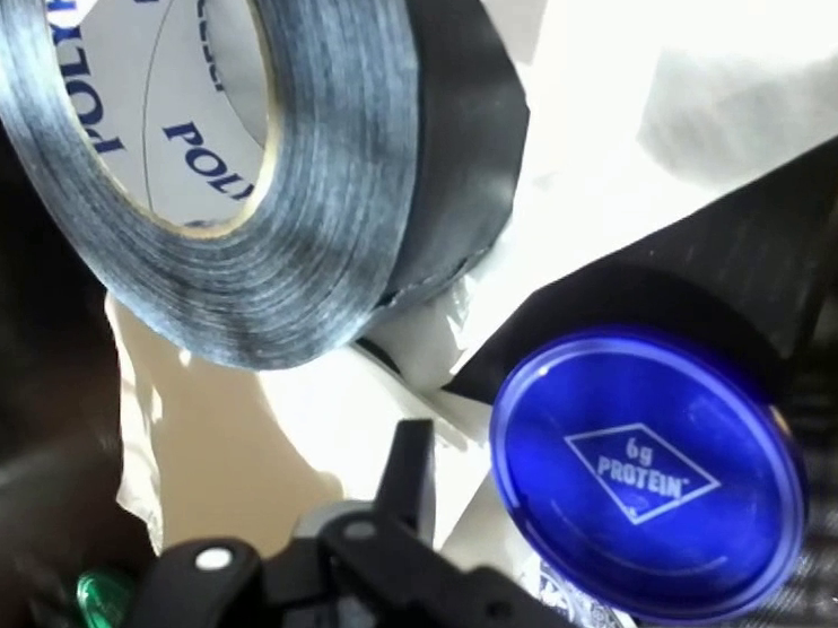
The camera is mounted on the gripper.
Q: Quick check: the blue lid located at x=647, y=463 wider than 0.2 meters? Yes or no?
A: no
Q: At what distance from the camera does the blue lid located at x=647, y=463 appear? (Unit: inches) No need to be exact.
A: 9 inches
